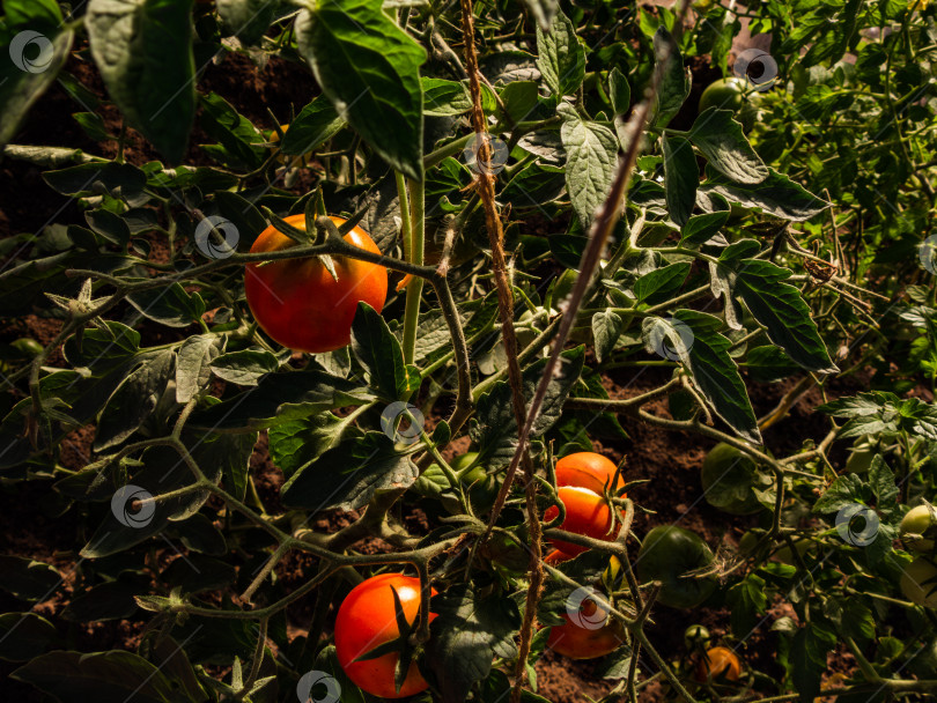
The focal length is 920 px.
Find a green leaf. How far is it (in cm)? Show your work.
Pixel: (281, 401)
Opposite edges: (189, 422), (358, 385)
Size in the image = sqrt((358 - 189)**2 + (422 - 385)**2) = 173 px
Actual size ~ 7.6 cm
Distance from the camera = focal length * actual size / size in the image = 920 * 7.6 / 173 = 40.4 cm
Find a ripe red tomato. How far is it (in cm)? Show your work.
Pixel: (311, 291)
Opposite edges: (248, 296), (386, 286)
Size in the image = sqrt((386 - 248)**2 + (296 - 286)**2) = 138 px
Actual size ~ 6.4 cm
Distance from the camera = focal length * actual size / size in the image = 920 * 6.4 / 138 = 42.7 cm
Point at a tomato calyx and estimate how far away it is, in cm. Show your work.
Pixel: (398, 643)
Opposite edges: (396, 589), (396, 690)
Size in the image = 690 - 589 = 101 px
Actual size ~ 4.7 cm
Distance from the camera = focal length * actual size / size in the image = 920 * 4.7 / 101 = 42.8 cm
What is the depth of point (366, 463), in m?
0.396
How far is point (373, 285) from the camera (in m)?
0.439
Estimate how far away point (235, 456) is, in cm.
45.5
